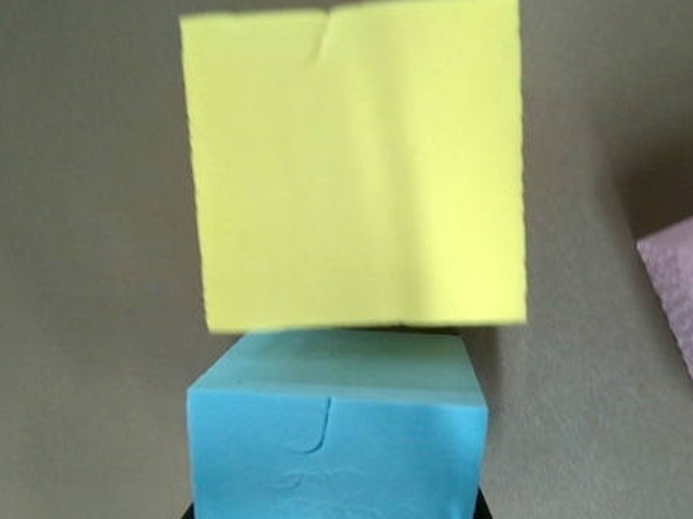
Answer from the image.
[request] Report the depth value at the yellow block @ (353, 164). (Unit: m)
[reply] 0.107
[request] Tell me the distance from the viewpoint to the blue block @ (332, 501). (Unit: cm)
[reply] 11.0
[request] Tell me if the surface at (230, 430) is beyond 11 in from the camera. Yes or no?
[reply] no
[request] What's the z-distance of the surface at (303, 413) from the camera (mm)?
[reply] 109
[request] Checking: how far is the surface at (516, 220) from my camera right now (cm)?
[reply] 10.5
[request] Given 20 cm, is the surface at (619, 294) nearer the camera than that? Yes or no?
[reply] yes
